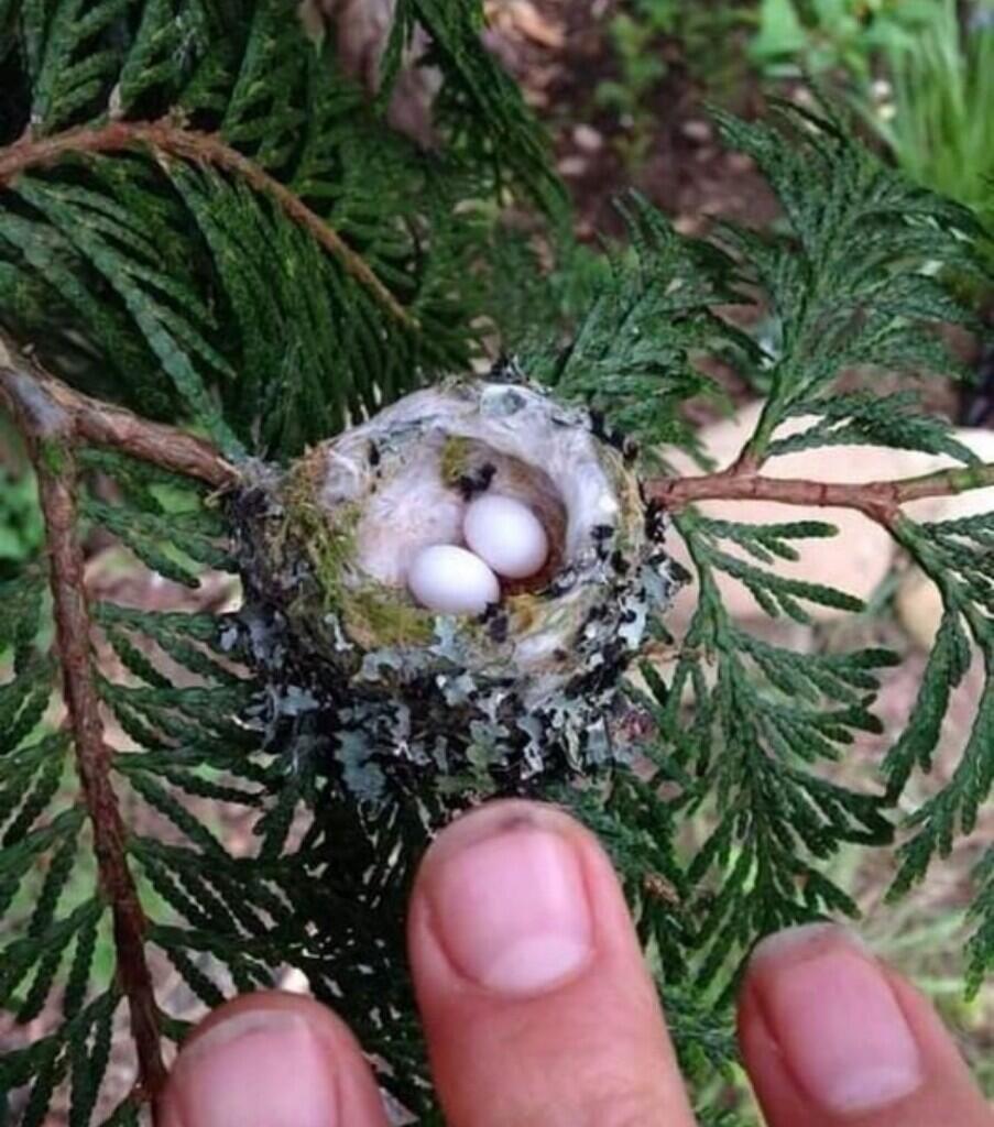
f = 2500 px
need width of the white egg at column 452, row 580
About 0.9 centimetres
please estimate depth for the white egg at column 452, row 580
About 31.5 centimetres
